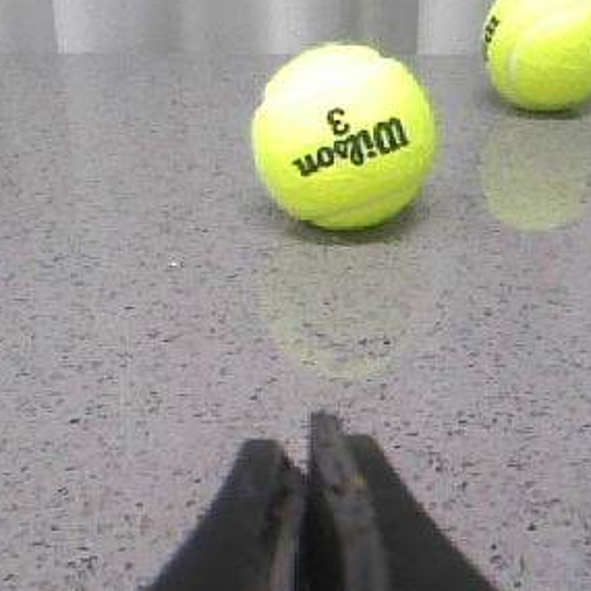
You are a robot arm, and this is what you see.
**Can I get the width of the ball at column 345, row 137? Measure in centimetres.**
Approx. 6.4 centimetres

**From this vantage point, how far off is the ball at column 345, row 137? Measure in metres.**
Approx. 0.348 metres

